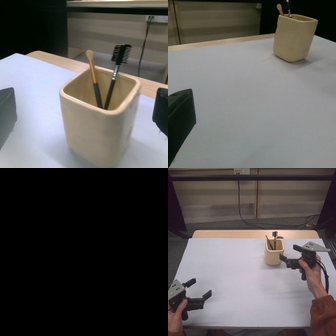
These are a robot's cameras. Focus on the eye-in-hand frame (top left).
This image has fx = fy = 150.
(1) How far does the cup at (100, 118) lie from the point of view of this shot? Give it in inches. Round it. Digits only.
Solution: 6
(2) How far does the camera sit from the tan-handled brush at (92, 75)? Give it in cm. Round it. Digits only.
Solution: 22
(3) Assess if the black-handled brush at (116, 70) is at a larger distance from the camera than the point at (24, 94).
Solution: nope
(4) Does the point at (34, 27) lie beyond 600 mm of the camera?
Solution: yep
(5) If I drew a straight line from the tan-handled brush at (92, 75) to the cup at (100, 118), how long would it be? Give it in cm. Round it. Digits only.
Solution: 8
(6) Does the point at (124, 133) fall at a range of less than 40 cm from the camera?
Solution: yep
